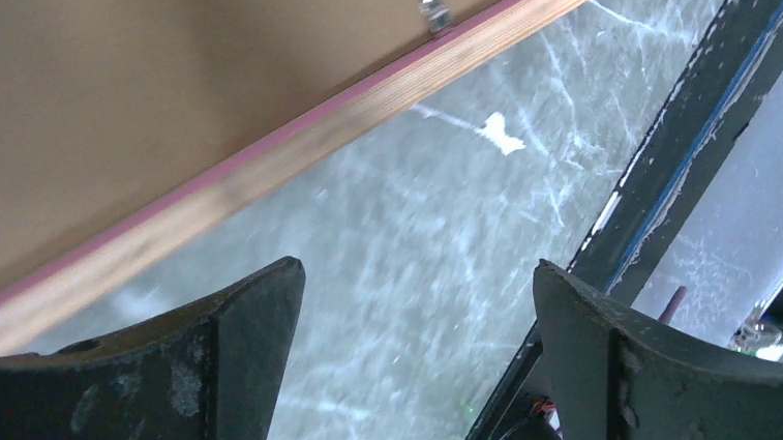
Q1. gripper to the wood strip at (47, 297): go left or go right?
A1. left

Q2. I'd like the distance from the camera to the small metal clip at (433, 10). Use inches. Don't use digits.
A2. seven inches

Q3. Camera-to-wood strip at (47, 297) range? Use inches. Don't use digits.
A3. six inches

